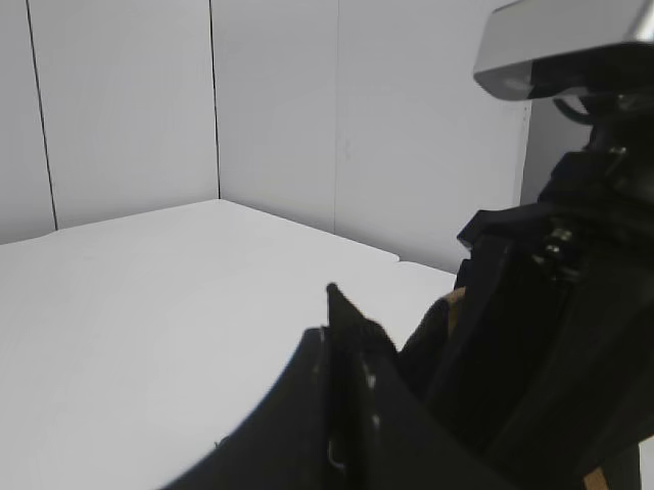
Distance of point (x=249, y=375) from camera < 30 inches?
Answer:
yep
Looking at this photo, what's the depth of point (x=247, y=48)? Say it as you would aloud.
Answer:
thirty-five inches
Which would the camera see as farther away: point (x=134, y=294) or point (x=445, y=179)?
Answer:
point (x=445, y=179)
Tell me how far into the scene point (x=246, y=201) sits, measured from the camera. Say it as you would aloud.
Answer:
thirty-eight inches
Give an estimate of the distance between point (x=26, y=403) and point (x=445, y=179). Say it as you would aloud.
Answer:
twenty-two inches
Which is the far one, point (x=26, y=403) or point (x=411, y=26)?
Answer:
point (x=411, y=26)
Can you measure point (x=246, y=201) to point (x=411, y=26)? Say it as you would aloud.
Answer:
eighteen inches
In the actual world, point (x=249, y=375) is how far from point (x=134, y=294)? Say it as you would aloud.
Answer:
nine inches
